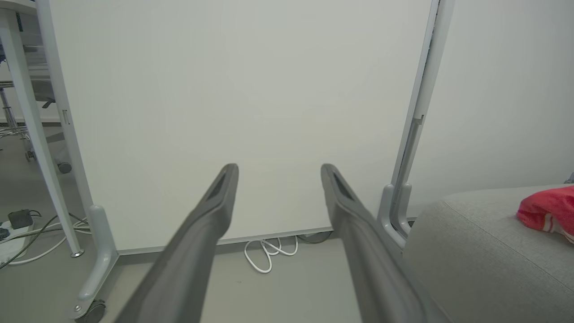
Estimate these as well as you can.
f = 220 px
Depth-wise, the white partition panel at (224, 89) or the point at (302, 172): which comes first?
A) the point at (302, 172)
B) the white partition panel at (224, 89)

B

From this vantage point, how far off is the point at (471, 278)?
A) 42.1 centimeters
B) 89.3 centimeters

A

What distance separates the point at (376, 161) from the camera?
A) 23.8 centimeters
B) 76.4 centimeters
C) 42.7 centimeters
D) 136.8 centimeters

B

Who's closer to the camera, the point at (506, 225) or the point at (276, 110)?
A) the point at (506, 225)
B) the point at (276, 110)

A

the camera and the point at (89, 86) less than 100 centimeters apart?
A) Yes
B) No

A

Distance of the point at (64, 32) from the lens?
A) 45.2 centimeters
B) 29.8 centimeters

A

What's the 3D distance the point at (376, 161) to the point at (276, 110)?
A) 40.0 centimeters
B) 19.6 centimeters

A

